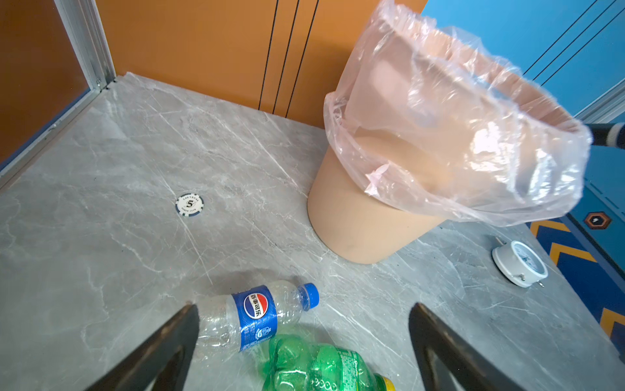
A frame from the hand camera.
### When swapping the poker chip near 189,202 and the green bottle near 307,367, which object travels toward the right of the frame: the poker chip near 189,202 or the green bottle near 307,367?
the poker chip

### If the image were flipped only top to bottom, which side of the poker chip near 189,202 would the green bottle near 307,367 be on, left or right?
right

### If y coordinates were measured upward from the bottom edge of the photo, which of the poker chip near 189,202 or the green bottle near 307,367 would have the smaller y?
the green bottle

